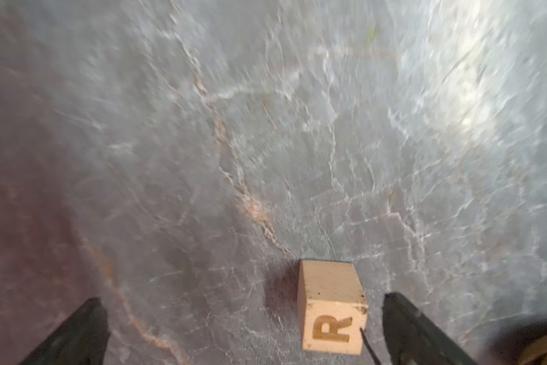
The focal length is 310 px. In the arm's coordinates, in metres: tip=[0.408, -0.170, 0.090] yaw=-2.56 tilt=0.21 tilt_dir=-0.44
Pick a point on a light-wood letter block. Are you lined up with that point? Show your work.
Light-wood letter block: at (334, 306)
Going straight down, the gripper lands at: (260, 194)
Gap right in the picture ≈ 0.037 m
Gap up in the picture ≈ -0.040 m
Picture right, in the arm's axes = (cos(yaw), sin(yaw)) = (cos(-2.56), sin(-2.56)) = (-0.836, -0.549)
Picture up, in the arm's axes = (-sin(yaw), cos(yaw)) = (0.549, -0.836)
Move = gap right × picture right + gap up × picture up = 0.037 × (-0.836, -0.549) + (-0.040) × (0.549, -0.836) = (-0.053, 0.013) m
Goal = tip + move = (0.408, -0.170) + (-0.053, 0.013) = (0.355, -0.157) m
Length of the move = √((-0.053)² + 0.013²) = 0.055 m
Lined up (within 0.02 m)? 0.055 ≥ 0.02, so no
